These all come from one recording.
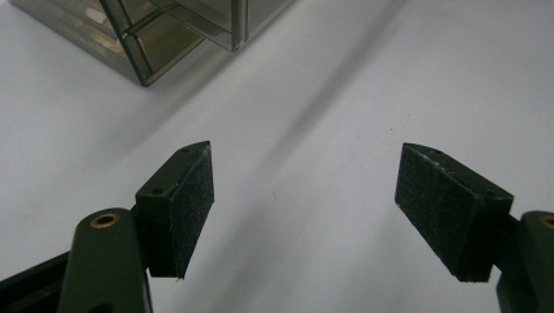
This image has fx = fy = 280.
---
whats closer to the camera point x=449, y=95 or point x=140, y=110 Point x=140, y=110.
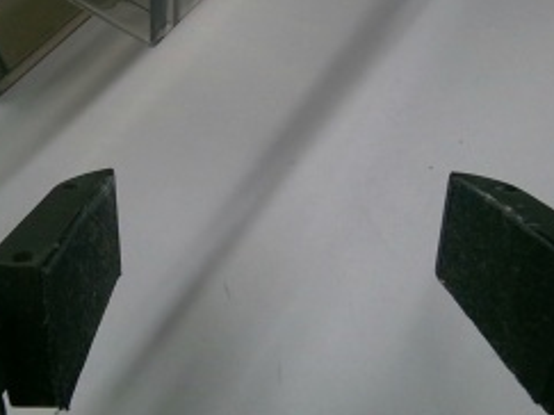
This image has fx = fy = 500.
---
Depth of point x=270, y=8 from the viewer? 20.1 cm.
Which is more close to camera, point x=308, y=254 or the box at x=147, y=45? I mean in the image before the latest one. Point x=308, y=254.
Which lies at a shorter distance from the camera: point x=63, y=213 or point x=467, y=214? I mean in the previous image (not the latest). Point x=467, y=214.
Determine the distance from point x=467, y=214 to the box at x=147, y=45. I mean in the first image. 16.5 cm.
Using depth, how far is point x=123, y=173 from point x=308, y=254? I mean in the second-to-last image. 10.3 cm.
